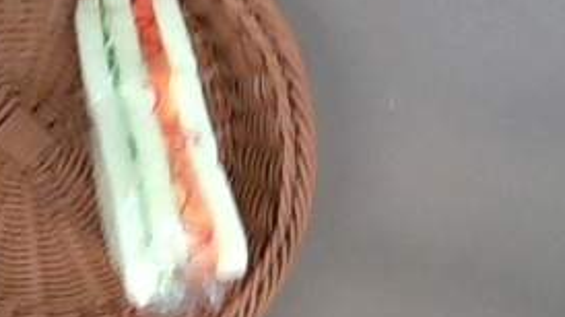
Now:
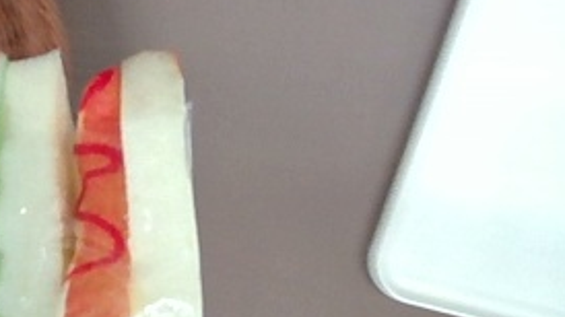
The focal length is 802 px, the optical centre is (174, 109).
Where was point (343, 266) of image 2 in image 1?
out of view
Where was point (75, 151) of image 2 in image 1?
moved
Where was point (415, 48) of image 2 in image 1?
out of view
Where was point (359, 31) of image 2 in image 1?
out of view
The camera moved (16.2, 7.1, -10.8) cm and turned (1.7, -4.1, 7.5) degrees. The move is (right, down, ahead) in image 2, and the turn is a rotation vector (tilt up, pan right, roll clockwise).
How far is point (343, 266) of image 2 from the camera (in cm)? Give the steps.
Same point in image 1: out of view, so can't triangulate
Depth ~ 56.2 cm
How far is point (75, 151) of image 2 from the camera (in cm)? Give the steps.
Same point in image 1: it moved, so can't triangulate
Depth ~ 14.0 cm
